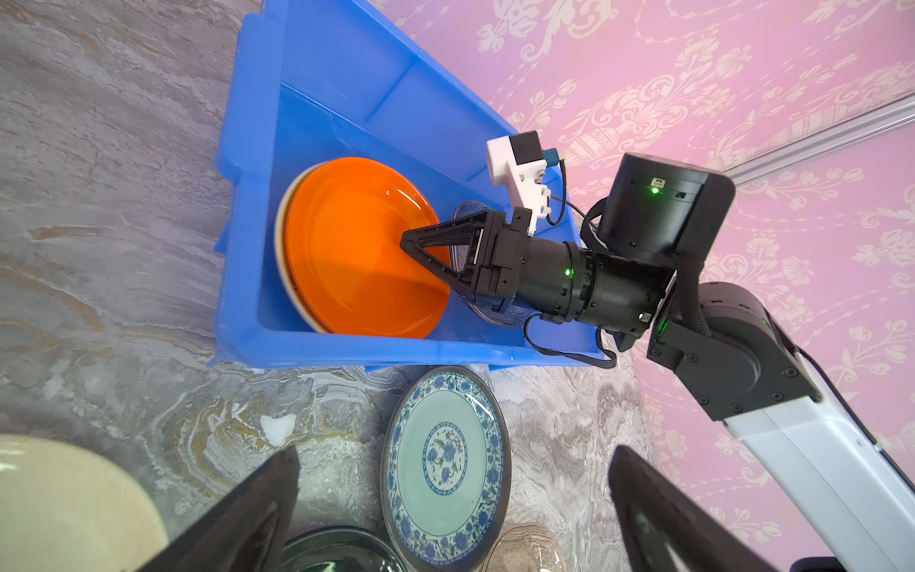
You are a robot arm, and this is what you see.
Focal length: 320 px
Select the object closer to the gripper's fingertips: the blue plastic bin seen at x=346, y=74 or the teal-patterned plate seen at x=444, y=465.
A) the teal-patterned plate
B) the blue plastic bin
A
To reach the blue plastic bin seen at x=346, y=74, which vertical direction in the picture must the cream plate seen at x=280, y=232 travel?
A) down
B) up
B
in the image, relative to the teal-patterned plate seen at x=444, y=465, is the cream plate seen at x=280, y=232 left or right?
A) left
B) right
A
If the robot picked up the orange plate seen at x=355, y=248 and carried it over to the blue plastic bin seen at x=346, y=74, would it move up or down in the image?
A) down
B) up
B
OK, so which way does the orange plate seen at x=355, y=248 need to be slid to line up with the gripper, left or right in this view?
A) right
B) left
A
